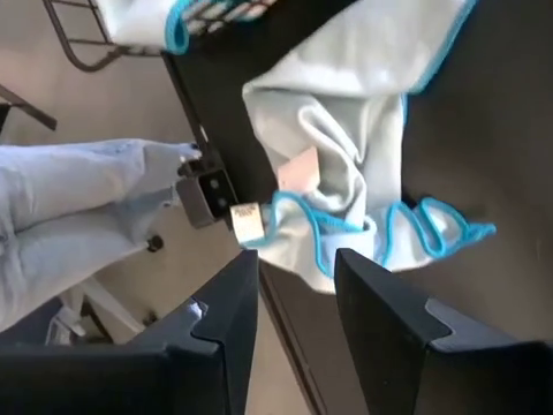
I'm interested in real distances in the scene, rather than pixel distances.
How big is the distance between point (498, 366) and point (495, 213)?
0.910 feet

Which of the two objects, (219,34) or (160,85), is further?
(160,85)

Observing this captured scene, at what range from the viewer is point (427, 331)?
0.209ft

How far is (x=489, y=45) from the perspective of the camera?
0.26 metres

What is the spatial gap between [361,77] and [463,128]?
8.5 cm

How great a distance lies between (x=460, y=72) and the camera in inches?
10.65

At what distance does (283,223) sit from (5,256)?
1.993ft

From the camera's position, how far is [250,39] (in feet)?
1.06

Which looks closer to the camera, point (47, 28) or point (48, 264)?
point (48, 264)

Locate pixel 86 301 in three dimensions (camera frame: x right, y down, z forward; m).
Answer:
(-0.843, 0.418, 1.650)

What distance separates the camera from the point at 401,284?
8.3 cm

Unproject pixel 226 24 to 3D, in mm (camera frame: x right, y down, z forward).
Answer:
(-44, -159, 324)

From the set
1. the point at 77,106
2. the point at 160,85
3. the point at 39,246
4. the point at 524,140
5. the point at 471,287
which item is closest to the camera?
the point at 524,140

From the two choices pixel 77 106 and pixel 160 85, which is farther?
pixel 77 106

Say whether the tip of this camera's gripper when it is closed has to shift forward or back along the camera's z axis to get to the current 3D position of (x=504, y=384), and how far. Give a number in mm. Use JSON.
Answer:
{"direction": "back", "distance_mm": 65}

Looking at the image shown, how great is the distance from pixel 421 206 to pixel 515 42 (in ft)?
0.42

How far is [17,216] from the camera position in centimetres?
70.0

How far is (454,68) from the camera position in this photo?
271 mm

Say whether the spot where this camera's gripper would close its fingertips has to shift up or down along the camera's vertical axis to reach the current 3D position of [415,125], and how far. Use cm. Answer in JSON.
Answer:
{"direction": "up", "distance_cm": 8.1}

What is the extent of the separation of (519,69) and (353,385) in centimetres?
30.8

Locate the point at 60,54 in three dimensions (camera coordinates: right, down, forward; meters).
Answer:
(-0.887, -0.626, 1.509)

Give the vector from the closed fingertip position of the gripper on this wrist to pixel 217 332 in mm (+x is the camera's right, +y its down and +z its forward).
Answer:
(-18, 3, -48)

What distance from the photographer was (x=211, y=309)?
69 millimetres

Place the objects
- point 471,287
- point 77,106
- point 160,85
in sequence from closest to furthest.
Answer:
point 471,287 < point 160,85 < point 77,106

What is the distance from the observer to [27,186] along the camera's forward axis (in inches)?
28.24

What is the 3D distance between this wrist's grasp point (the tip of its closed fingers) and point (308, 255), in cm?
18.5

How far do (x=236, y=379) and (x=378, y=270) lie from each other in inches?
1.68
